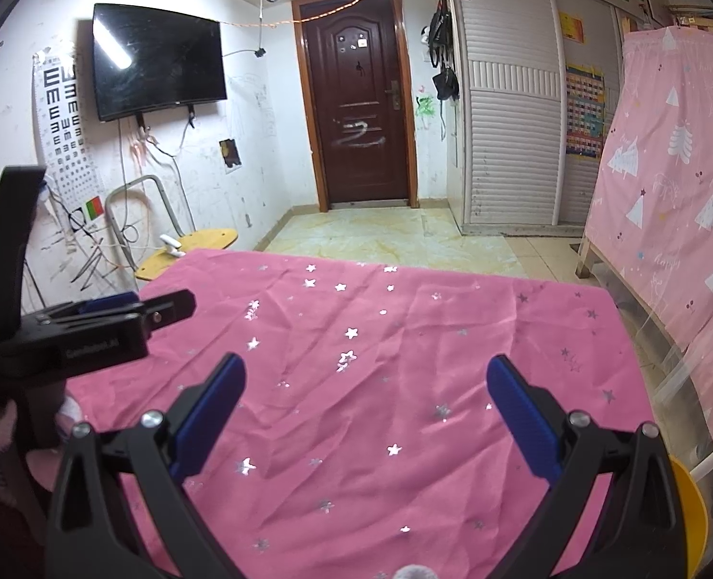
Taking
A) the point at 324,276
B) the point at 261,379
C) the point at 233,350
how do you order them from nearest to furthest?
the point at 261,379, the point at 233,350, the point at 324,276

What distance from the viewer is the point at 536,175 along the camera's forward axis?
1.63m

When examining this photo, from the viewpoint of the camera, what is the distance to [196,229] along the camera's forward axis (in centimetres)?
136.5

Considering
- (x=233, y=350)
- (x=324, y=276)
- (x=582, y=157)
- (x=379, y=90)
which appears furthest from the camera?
(x=379, y=90)

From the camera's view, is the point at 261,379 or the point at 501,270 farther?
the point at 501,270

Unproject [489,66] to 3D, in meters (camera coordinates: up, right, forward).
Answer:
(1.356, 0.801, 1.275)

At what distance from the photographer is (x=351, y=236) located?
214.2 cm

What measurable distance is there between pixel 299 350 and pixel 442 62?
6.615ft

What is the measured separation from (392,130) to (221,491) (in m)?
2.56

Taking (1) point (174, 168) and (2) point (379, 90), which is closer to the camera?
(1) point (174, 168)

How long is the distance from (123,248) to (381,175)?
2.11m

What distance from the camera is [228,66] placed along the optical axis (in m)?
1.38

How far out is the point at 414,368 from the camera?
205 millimetres

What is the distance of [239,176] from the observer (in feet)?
5.79

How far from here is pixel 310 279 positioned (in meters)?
0.32

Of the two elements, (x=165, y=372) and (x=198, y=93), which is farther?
(x=198, y=93)

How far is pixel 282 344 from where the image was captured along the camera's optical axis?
0.24 m

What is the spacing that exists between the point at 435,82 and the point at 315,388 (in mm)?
1947

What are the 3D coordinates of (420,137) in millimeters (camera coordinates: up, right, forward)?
(1249, 523, 2158)

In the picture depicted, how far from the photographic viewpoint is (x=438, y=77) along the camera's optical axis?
1440mm

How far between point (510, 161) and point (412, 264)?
97.2 cm

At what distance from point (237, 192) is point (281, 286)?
5.650 feet

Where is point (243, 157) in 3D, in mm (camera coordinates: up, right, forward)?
(903, -789, 1789)
